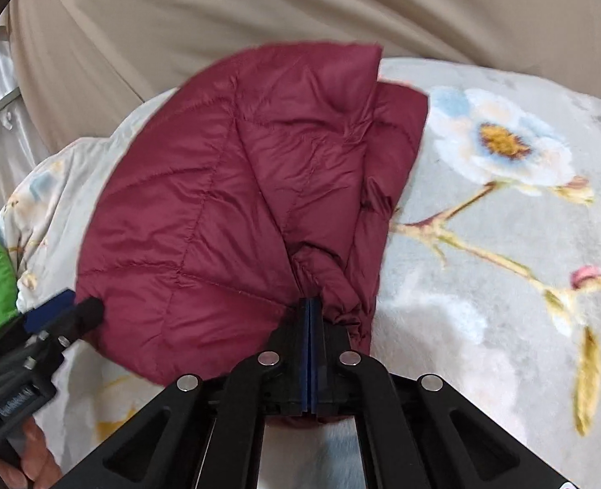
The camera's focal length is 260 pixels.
I'd like to know which is nearer the camera: the spot at pixel (98, 297) or the spot at pixel (515, 133).
the spot at pixel (98, 297)
In the actual world, the spot at pixel (410, 394) is how far from the spot at pixel (98, 297)?
6.7 in
how far the spot at pixel (343, 194) from the spot at pixel (302, 70)
3.4 in
Find the depth of the spot at pixel (346, 86).
5.3 in
The spot at pixel (410, 394) closer than 4 in to the lens? Yes or no?
yes
